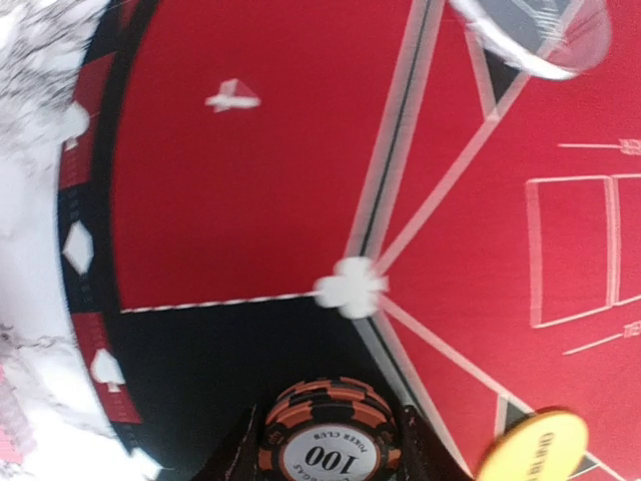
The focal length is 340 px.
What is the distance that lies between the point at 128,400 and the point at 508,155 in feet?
0.476

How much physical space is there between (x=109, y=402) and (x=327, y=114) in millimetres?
121

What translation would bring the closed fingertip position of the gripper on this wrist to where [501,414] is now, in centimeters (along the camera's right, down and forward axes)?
(5.7, 0.3, 0.1)

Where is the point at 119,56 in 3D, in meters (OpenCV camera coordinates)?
(-0.067, -0.062, 0.084)

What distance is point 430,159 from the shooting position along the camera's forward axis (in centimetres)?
8.6

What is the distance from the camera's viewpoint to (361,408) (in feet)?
0.257

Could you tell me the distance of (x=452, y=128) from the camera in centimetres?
8.5

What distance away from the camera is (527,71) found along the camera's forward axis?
0.269ft

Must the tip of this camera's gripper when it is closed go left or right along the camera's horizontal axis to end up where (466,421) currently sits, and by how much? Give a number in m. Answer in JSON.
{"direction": "right", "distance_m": 0.044}

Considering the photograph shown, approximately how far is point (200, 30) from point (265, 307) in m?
0.085

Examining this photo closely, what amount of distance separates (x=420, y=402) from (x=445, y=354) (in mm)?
17

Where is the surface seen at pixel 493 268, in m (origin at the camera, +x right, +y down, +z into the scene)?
(0.048, 0.006, 0.089)

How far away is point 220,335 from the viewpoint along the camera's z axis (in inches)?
3.63

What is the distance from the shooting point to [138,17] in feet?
0.270

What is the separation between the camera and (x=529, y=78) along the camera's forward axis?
8.2 centimetres

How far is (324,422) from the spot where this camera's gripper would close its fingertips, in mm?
17

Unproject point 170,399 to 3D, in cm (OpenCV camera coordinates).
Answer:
(-5.1, 5.0, 9.5)

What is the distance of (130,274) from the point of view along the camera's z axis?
0.091m

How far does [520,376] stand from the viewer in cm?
9.2

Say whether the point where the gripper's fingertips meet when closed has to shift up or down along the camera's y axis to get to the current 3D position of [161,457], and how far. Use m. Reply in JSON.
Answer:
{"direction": "down", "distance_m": 0.024}

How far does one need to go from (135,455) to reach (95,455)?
2.6 centimetres
